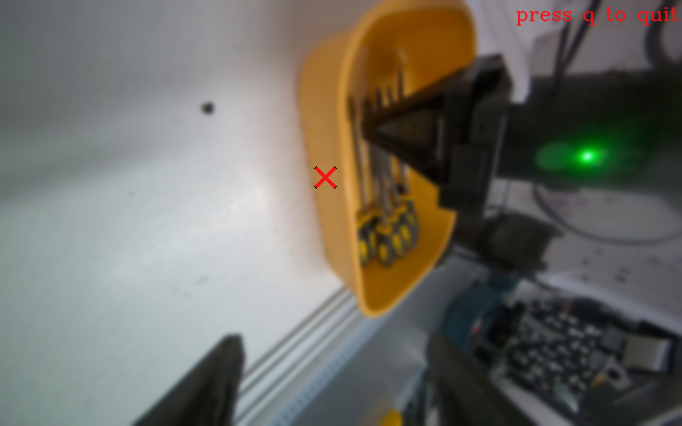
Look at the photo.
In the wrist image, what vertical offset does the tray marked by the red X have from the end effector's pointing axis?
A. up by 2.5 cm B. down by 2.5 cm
A
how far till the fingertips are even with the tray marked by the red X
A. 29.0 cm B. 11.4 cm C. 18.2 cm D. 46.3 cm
B
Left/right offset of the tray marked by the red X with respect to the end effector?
left by 1.0 cm
